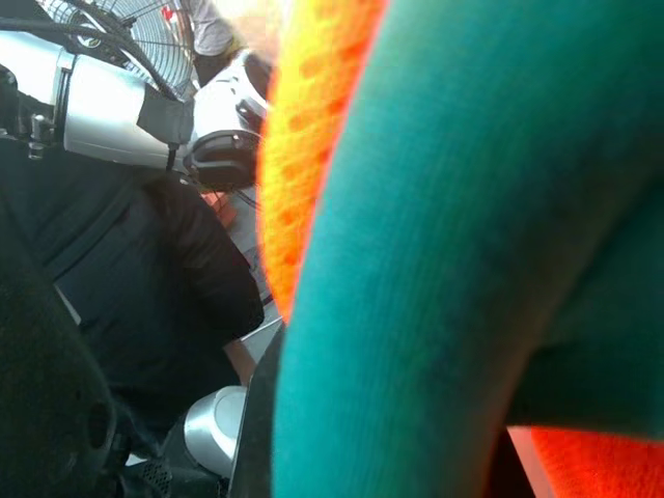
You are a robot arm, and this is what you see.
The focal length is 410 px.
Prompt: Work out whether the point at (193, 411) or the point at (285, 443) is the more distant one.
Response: point at (193, 411)

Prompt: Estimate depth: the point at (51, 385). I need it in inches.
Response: 8.6

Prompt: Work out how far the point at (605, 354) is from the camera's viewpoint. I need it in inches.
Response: 2.5

